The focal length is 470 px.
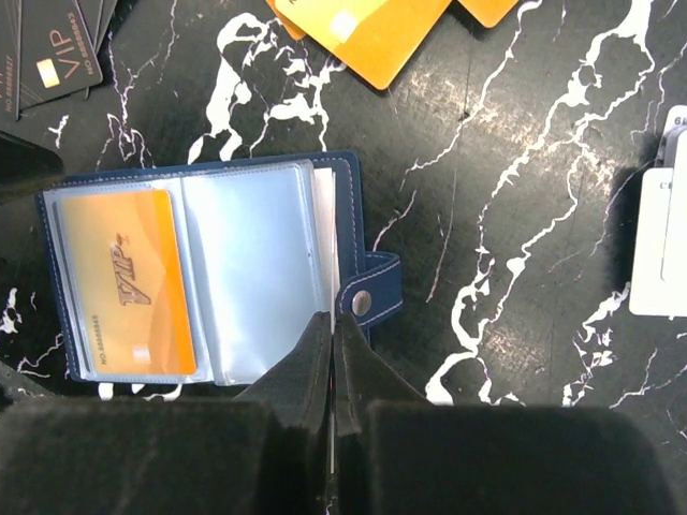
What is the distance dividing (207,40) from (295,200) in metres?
0.078

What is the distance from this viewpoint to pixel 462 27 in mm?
178

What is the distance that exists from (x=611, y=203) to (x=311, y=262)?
0.121m

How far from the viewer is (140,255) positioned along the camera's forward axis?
8.15 inches

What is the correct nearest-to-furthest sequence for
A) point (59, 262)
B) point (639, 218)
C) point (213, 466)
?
point (213, 466), point (639, 218), point (59, 262)

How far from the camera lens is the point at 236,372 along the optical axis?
0.692 feet

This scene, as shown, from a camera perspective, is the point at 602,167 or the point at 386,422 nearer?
the point at 386,422

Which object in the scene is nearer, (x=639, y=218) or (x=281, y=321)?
(x=639, y=218)

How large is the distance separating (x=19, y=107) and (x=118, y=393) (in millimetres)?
147

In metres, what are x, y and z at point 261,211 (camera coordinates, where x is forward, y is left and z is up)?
(0.194, 0.034, 0.019)

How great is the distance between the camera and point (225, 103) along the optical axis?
19.9 cm

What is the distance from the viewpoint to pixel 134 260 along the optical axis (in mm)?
208

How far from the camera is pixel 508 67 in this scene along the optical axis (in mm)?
178

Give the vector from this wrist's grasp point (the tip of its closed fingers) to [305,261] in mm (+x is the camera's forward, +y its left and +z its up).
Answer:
(47, 13, 19)

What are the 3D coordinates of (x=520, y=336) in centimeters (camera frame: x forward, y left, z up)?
(19.7, -7.5, -3.4)

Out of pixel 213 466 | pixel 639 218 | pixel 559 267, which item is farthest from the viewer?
pixel 559 267

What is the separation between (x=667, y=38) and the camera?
0.549 ft

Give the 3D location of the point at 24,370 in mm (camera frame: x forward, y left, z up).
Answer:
(246, 172, -61)

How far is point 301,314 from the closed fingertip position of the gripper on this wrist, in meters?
0.052

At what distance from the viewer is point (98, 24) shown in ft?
0.650

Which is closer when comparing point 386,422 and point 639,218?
point 386,422

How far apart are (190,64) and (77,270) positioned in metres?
0.107

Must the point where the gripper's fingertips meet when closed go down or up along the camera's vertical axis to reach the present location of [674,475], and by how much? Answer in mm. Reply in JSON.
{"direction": "down", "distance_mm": 73}

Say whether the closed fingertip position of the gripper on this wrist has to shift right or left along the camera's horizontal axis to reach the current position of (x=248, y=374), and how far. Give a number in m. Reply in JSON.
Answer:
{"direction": "left", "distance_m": 0.039}

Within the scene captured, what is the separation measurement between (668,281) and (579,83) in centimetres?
8.0

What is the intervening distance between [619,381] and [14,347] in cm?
29.6

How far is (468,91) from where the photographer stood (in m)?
0.182
